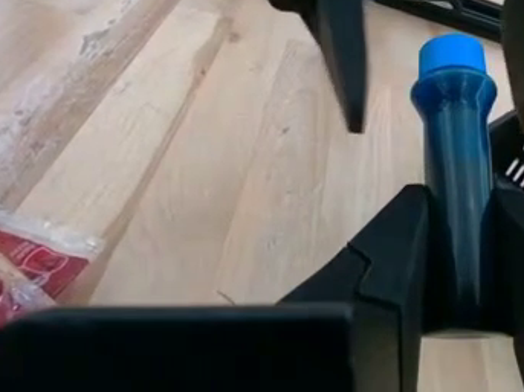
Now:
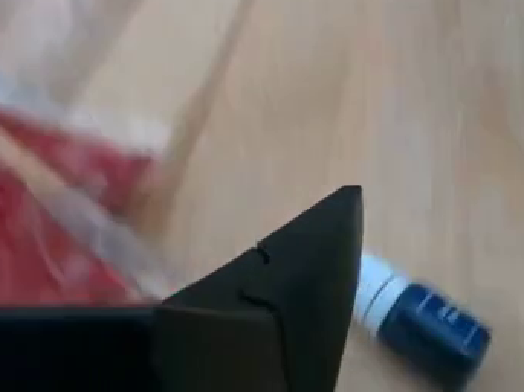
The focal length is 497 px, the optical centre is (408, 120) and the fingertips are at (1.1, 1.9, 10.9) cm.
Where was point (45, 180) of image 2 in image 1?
[11, 272]
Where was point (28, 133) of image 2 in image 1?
out of view
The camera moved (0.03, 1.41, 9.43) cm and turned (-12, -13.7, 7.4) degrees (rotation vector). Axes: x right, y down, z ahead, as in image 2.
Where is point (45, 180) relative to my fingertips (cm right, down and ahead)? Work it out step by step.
In image 1: (11, 272)
Lens distortion: small
Corrected for the turn = (11, 272) rotated by (12, 13.7, -7.4) degrees = (201, 185)
Disparity in x = 201 - 45 = 156 px
Pixels from centre = 201 - 408 = -207 px
Depth = (focal length * move right - pixels from centre * move ahead) / disparity = (497 * 0.03 - (-207) * 9.43) / 156 = (14.91 - (-1952.01)) / 156 = 1966.92 / 156 = 12.6 cm
Right of the camera = (x - centre x) * depth / focal length = (45 - 408) * 12.6 / 497 = -9.2 cm
Down from the camera = (y - centre y) * depth / focal length = (180 - 120) * 12.6 / 497 = 1.5 cm
Offset = (right, down, depth) - fingertips = (-9.2, 1.5, 12.6) - (1.1, 1.9, 10.9) = (-10.3, -0.4, 1.7) cm
Between the fingers? no
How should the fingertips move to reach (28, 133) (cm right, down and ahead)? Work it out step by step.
In image 1: out of view, so can't triangulate
Estimated depth ≈ 14.3 cm
Right of the camera ≈ -11.1 cm
Down from the camera ≈ 0.4 cm
Offset = (right, down, depth) - fingertips = (-11.1, 0.4, 14.3) - (1.1, 1.9, 10.9) = (-12.2, -1.5, 3.4) cm
Between the fingers? no
